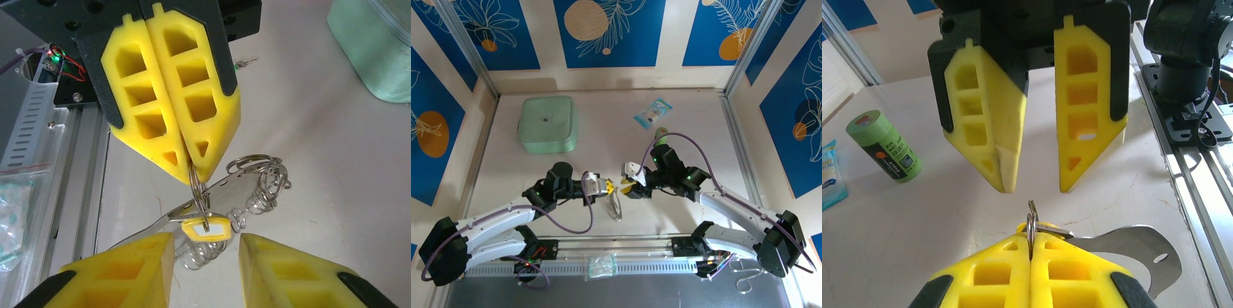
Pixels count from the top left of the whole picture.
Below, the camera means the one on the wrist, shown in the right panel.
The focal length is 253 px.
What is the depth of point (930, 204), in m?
0.350
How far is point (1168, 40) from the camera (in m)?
0.293
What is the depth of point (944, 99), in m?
0.109
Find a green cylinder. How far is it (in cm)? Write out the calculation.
Pixel: (884, 146)
Edges: (857, 116), (916, 175)
Size in pixels = sqrt((916 - 857)**2 + (175 - 116)**2) = 83 px
Physical size ~ 11.6 cm
Distance = focal length * physical size / size in pixels = 253 * 11.6 / 83 = 35.4 cm
